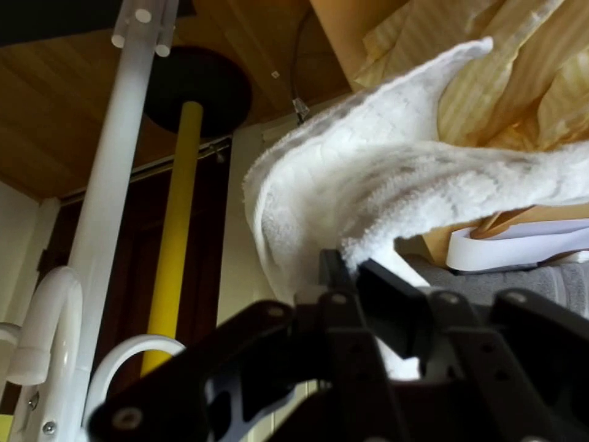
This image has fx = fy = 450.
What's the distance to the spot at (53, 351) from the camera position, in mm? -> 342 millimeters
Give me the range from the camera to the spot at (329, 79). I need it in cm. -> 128.2 centimeters
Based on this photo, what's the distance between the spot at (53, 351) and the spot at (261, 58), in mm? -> 1041 millimeters
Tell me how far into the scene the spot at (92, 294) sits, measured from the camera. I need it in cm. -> 39.4 centimeters
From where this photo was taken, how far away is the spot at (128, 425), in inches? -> 3.2 inches
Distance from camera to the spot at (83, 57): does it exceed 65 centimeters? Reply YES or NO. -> YES
